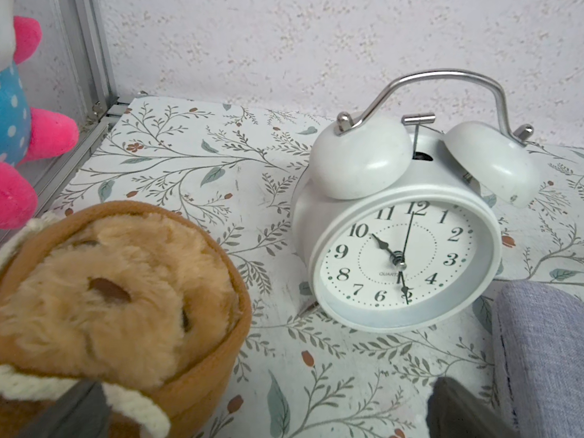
If every pixel's x is replaced by image width minus x, does the brown bear plush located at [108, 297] then sit to the right or left of the white alarm clock?
Options: right | left
Answer: right
Would a leftward swipe starting at the brown bear plush, as seen by the camera, head toward the white alarm clock?
Options: yes | no
Answer: no
